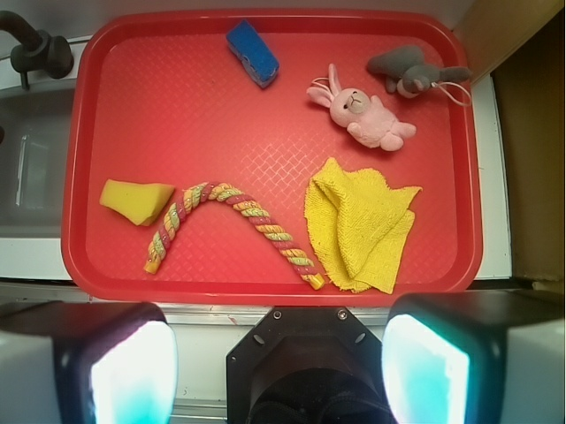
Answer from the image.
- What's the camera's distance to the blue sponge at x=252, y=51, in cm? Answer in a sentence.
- Relative to the camera, the blue sponge at x=252, y=51 sits at a depth of 30.0 cm.
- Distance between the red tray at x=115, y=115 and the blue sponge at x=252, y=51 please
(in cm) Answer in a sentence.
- The estimated distance from the blue sponge at x=252, y=51 to the red tray at x=115, y=115 is 16.3 cm.
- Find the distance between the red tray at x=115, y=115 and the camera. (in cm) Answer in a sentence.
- The depth of the red tray at x=115, y=115 is 31.1 cm.
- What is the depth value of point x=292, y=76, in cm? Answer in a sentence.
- Seen from the camera, point x=292, y=76 lies at a depth of 31.3 cm.
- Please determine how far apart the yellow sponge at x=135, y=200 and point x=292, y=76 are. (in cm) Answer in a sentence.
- The 3D distance between the yellow sponge at x=135, y=200 and point x=292, y=76 comes to 21.1 cm.
